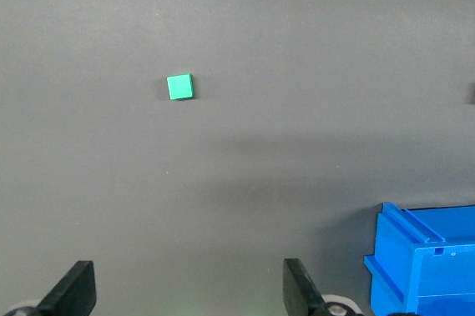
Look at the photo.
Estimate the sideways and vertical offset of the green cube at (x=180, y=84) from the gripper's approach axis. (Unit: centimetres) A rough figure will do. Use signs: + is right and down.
(-4, -15)
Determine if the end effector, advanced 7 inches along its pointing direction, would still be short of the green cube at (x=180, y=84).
yep
